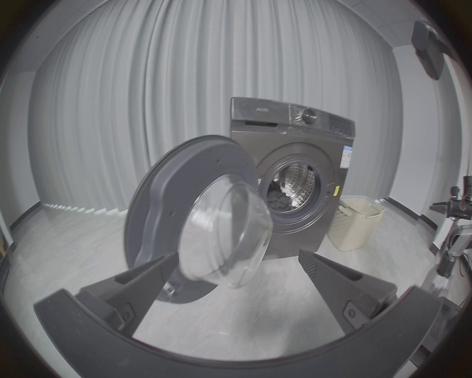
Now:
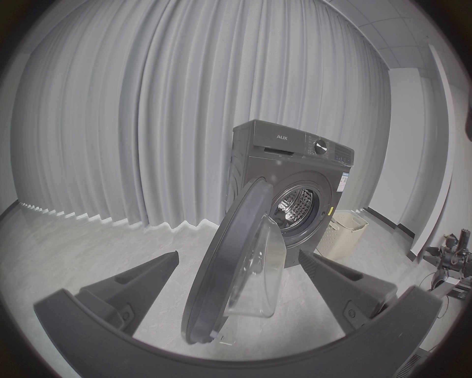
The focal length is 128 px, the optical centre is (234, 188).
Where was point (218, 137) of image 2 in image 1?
[218, 127]
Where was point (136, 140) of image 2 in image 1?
[144, 136]
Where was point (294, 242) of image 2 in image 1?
[296, 226]
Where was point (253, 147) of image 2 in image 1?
[233, 122]
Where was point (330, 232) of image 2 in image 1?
[342, 219]
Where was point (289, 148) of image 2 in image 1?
[272, 119]
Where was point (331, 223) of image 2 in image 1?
[342, 208]
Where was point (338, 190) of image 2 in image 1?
[342, 166]
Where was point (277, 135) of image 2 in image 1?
[257, 108]
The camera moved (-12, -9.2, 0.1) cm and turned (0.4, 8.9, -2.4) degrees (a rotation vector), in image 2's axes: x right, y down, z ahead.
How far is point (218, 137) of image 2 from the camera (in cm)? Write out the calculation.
Match in image 1: (218, 127)
Lens distortion: small
Without the rotation = (218, 127) rotated by (-0.4, -8.9, 2.4) degrees = (200, 125)
Disparity in x = 200 - 218 = -18 px
Pixels from centre = 200 - 234 = -34 px
Depth = (focal length * move right - pixels from centre * move ahead) / disparity = (128 * (-12) - (-34) * 0.1) / (-18) = (-1536 - (-3.4)) / (-18) = -1532.6 / (-18) = 85.1 cm
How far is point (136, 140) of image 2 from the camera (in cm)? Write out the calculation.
Match in image 1: (144, 136)
Lens distortion: too large to triangulate
Estimated depth: about 70.3 cm
